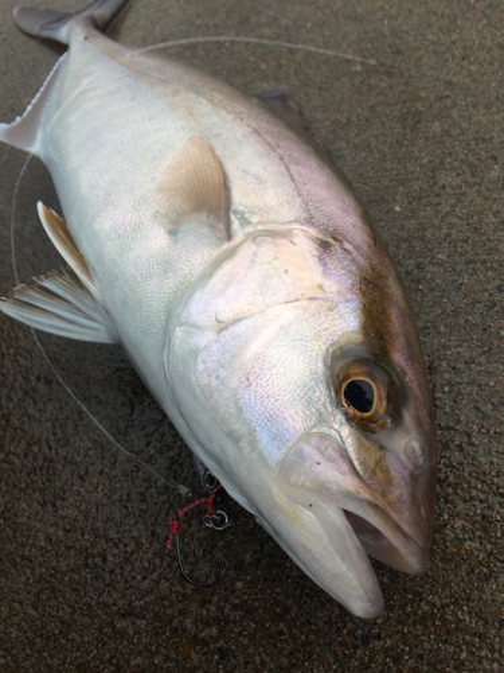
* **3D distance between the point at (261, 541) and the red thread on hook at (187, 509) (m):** 0.03
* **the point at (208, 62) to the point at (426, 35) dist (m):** 0.12
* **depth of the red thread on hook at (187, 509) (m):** 0.25
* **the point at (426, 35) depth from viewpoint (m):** 0.33
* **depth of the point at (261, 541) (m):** 0.25
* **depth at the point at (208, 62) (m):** 0.34
